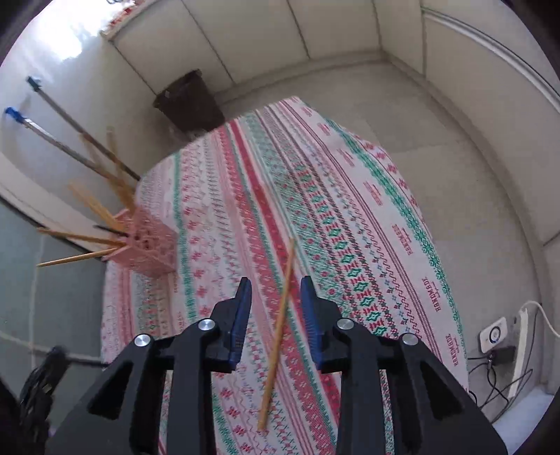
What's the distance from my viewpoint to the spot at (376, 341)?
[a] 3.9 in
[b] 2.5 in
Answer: [b]
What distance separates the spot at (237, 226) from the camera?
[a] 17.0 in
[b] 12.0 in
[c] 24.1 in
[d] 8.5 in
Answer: [b]
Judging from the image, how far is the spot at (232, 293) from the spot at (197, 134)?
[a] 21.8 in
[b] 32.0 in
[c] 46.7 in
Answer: [b]
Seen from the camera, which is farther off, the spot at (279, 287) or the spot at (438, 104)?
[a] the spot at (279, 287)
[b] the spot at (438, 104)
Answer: [b]
